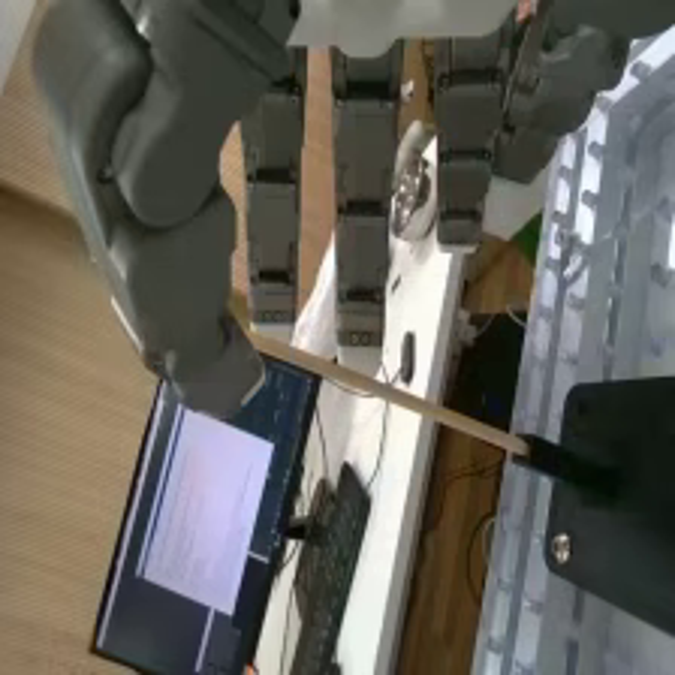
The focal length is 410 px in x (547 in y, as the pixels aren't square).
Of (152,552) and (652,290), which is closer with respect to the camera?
(652,290)

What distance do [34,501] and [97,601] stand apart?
1.768 ft

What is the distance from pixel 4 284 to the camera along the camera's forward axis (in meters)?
2.31

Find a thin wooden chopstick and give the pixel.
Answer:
(438,411)

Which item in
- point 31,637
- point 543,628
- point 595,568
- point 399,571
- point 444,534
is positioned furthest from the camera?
point 31,637

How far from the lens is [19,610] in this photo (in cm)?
219.2

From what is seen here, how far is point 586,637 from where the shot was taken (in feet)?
0.58

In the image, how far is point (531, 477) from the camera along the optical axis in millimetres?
244

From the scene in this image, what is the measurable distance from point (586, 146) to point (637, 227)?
0.221ft

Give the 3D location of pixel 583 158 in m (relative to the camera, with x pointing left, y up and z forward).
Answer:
(-0.158, 0.088, 0.268)

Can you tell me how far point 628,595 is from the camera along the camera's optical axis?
0.15m

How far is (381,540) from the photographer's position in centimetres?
57.1

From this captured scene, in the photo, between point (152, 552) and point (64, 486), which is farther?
point (64, 486)

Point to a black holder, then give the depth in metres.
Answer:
(580, 471), 0.174 metres

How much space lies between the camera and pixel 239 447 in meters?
0.86

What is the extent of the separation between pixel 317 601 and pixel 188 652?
314 mm

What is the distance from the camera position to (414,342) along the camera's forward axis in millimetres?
642

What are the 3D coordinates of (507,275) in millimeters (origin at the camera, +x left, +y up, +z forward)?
(-693, 189, 1722)

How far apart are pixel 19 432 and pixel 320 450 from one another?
6.943ft
